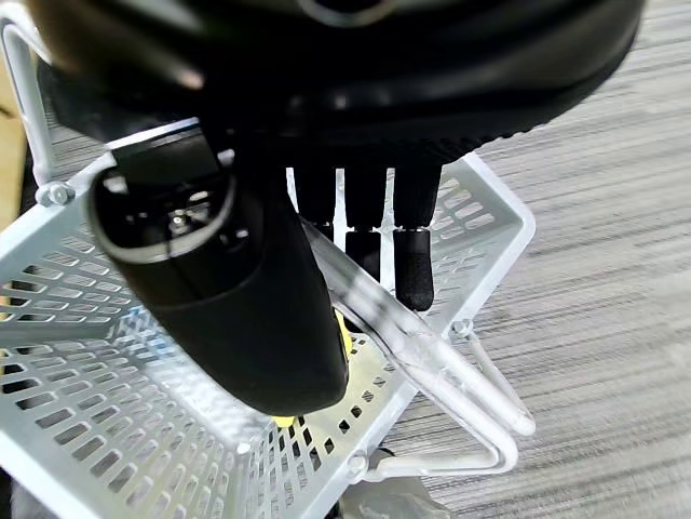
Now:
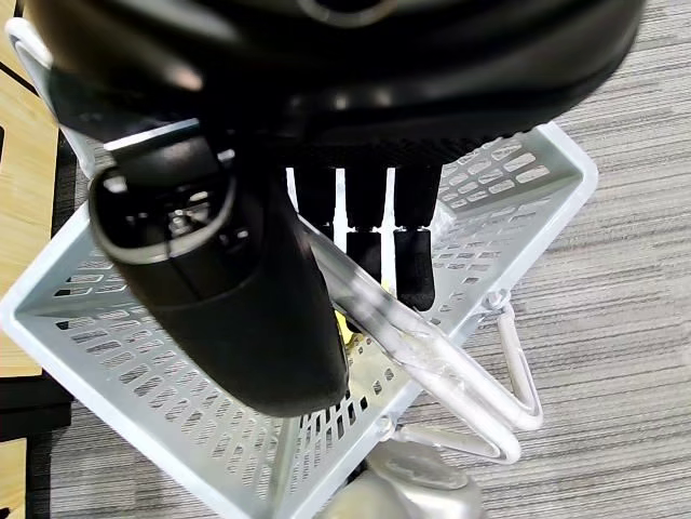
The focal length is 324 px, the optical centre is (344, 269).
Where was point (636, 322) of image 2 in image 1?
[623, 323]
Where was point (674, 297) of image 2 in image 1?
[658, 296]
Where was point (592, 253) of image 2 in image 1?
[574, 255]
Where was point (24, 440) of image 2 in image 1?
out of view
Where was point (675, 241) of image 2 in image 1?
[656, 240]
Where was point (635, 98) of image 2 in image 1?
[608, 101]
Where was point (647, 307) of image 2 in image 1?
[632, 307]
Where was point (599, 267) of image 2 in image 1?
[583, 268]
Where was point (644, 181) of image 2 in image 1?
[621, 181]
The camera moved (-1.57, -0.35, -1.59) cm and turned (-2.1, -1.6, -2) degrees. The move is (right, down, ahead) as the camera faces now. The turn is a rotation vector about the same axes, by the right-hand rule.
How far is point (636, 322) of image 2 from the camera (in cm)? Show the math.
Same point in image 1: (623, 323)
Lens distortion: small
Corrected for the turn = (623, 323) rotated by (2.1, 1.6, 2) degrees = (635, 322)
Shift in x = 635 - 636 = -1 px, too small to triangulate
Depth ≈ 54.6 cm
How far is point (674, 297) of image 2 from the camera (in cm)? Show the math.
Same point in image 1: (658, 296)
Lens distortion: small
Corrected for the turn = (658, 296) rotated by (2.1, 1.6, 2) degrees = (674, 296)
Shift in y = 296 - 297 = -1 px, too small to triangulate
Depth ≈ 54.7 cm
